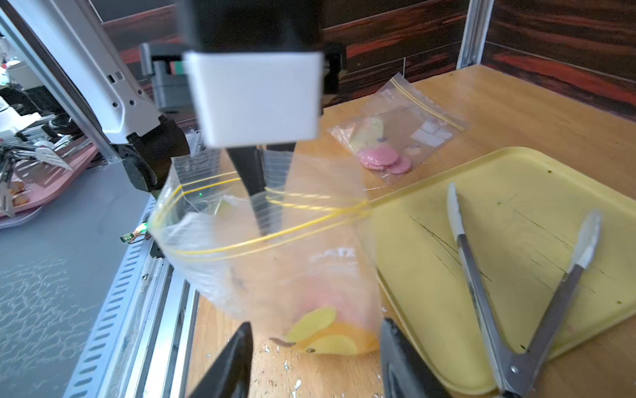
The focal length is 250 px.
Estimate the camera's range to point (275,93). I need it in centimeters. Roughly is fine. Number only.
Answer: 7
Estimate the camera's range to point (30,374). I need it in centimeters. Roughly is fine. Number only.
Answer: 28
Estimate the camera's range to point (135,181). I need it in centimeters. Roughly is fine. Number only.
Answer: 36
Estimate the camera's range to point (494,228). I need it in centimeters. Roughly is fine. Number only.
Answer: 31
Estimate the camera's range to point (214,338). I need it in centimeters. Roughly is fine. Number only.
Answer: 28
